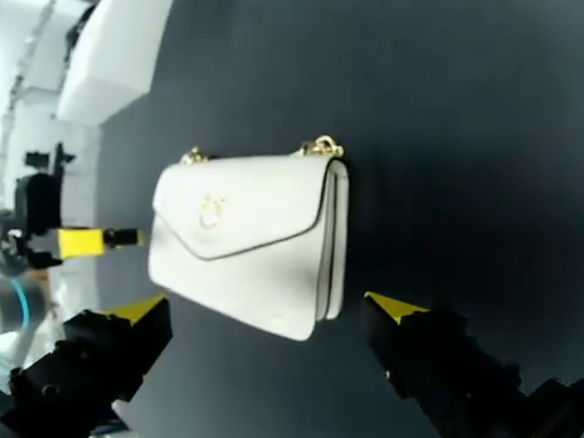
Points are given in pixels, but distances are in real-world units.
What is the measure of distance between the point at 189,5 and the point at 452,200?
0.54m

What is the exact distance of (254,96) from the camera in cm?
27.4

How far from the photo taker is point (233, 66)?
0.29 metres

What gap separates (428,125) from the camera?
0.18 meters

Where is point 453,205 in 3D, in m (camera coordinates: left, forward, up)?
(-0.121, 0.173, 0.008)

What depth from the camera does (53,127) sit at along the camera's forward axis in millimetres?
1489

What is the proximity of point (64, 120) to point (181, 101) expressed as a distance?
485 millimetres

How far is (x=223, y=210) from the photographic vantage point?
21.2cm

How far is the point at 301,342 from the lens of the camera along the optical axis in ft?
0.79

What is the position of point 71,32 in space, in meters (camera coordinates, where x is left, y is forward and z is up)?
(1.994, 1.345, 1.704)

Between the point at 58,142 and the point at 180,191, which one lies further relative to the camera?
the point at 58,142

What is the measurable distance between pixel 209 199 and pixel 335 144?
118mm

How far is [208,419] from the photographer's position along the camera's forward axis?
321 mm

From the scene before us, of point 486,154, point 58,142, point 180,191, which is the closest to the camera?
point 486,154

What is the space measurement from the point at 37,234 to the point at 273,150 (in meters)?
0.29

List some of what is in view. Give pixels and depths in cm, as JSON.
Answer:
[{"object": "bag", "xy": [252, 233], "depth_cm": 19.6}]

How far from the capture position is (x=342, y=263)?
200 mm

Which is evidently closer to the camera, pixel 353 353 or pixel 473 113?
pixel 473 113
